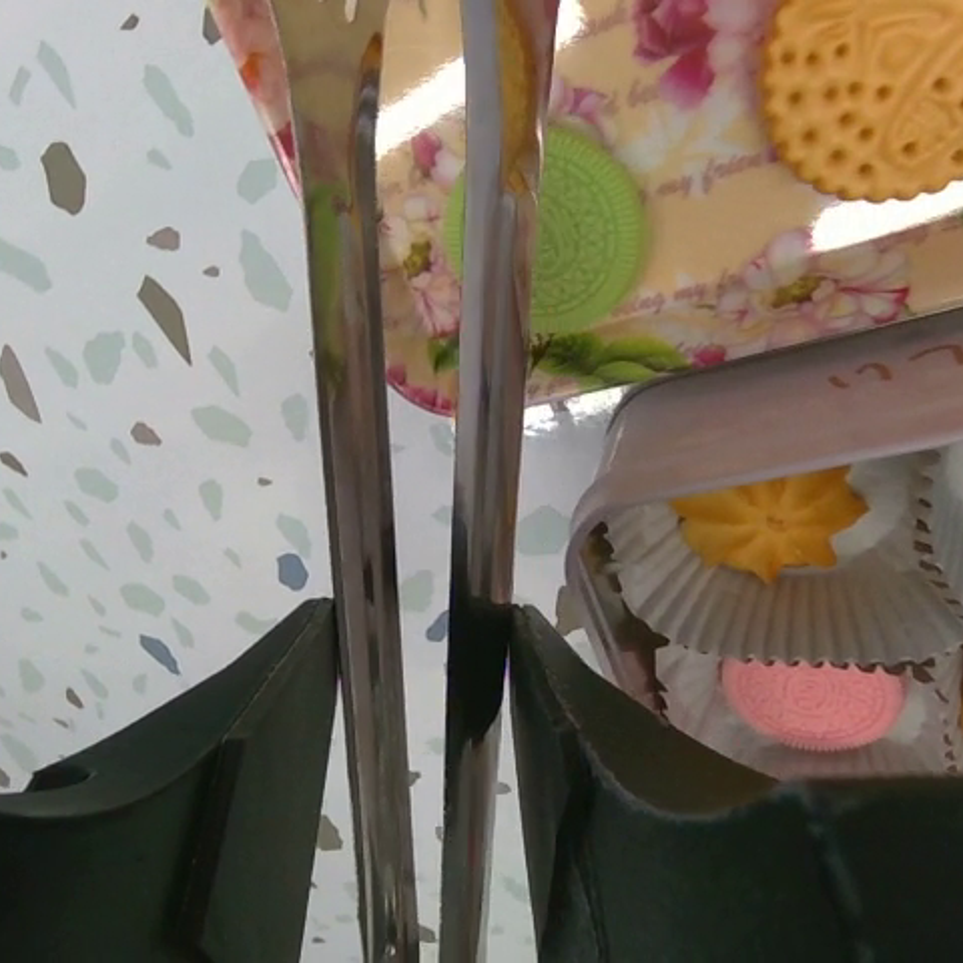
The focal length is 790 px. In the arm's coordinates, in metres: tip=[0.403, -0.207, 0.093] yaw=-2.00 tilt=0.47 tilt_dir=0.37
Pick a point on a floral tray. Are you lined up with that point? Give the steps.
Floral tray: at (761, 261)
Spot straight below the gripper: (528, 447)
Offset right in the picture ≈ 0.050 m
Offset up in the picture ≈ 0.055 m
Picture right, in the arm's axes = (cos(yaw), sin(yaw)) = (cos(-2.00), sin(-2.00)) = (-0.416, -0.909)
Picture up, in the arm's axes = (-sin(yaw), cos(yaw)) = (0.909, -0.416)
Move = offset right × picture right + offset up × picture up = 0.050 × (-0.416, -0.909) + 0.055 × (0.909, -0.416) = (0.029, -0.068) m
Target = tip + move = (0.403, -0.207) + (0.029, -0.068) = (0.432, -0.275) m
Distance to move = √(0.029² + (-0.068)²) = 0.074 m
Lined up (within 0.02 m)? 0.074 ≥ 0.02, so no
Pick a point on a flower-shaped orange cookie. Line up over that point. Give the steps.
Flower-shaped orange cookie: at (769, 526)
Spot straight below the gripper: (528, 447)
Offset right in the picture ≈ 0.062 m
Offset up in the picture ≈ 0.000 m
Picture right, in the arm's axes = (cos(yaw), sin(yaw)) = (cos(-2.00), sin(-2.00)) = (-0.416, -0.909)
Picture up, in the arm's axes = (-sin(yaw), cos(yaw)) = (0.909, -0.416)
Move = offset right × picture right + offset up × picture up = 0.062 × (-0.416, -0.909) + 0.000 × (0.909, -0.416) = (-0.026, -0.056) m
Target = tip + move = (0.403, -0.207) + (-0.026, -0.056) = (0.377, -0.263) m
Distance to move = √((-0.026)² + (-0.056)²) = 0.062 m
Lined up to begin with (within 0.02 m)? 0.062 ≥ 0.02, so no
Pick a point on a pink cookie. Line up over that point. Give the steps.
Pink cookie: at (819, 711)
Spot straight below the gripper: (528, 447)
Offset right in the picture ≈ 0.086 m
Offset up in the picture ≈ -0.058 m
Picture right, in the arm's axes = (cos(yaw), sin(yaw)) = (cos(-2.00), sin(-2.00)) = (-0.416, -0.909)
Picture up, in the arm's axes = (-sin(yaw), cos(yaw)) = (0.909, -0.416)
Move = offset right × picture right + offset up × picture up = 0.086 × (-0.416, -0.909) + (-0.058) × (0.909, -0.416) = (-0.088, -0.054) m
Target = tip + move = (0.403, -0.207) + (-0.088, -0.054) = (0.315, -0.261) m
Distance to move = √((-0.088)² + (-0.054)²) = 0.103 m
Lined up to begin with (within 0.02 m)? 0.103 ≥ 0.02, so no
